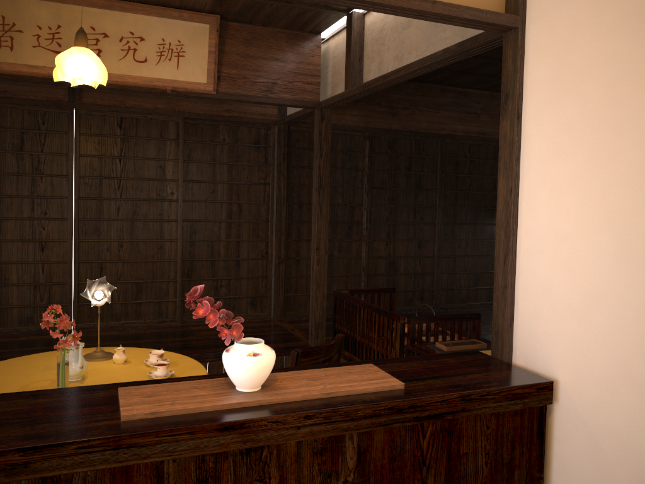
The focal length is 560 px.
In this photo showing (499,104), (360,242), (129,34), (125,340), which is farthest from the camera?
(499,104)

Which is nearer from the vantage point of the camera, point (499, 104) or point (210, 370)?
point (210, 370)

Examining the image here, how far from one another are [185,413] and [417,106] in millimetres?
5132

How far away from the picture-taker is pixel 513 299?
97.8 inches

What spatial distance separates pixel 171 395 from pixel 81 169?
3716mm

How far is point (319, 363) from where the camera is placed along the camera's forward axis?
2769mm

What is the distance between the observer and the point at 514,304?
2490 mm

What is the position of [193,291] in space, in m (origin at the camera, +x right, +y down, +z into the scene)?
(-0.43, 0.22, 1.86)

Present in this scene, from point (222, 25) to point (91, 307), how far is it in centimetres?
279

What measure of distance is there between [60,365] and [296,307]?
11.1 ft

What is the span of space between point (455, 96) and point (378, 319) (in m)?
3.55

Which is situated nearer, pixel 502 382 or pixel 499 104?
pixel 502 382

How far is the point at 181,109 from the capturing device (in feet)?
17.5

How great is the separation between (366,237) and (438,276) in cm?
105

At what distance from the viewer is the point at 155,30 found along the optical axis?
403 centimetres

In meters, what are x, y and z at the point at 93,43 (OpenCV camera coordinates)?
(-1.60, -1.27, 3.90)

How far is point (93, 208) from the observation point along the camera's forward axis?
16.7ft

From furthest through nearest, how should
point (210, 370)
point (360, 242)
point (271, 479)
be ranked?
point (360, 242), point (210, 370), point (271, 479)

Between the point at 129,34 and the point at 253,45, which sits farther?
the point at 253,45

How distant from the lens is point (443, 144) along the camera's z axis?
6.44 m

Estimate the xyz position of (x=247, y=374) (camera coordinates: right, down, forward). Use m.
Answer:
(-0.26, 0.51, 1.91)

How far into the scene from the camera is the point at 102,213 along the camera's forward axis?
513cm

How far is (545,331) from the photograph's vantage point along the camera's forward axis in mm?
2321
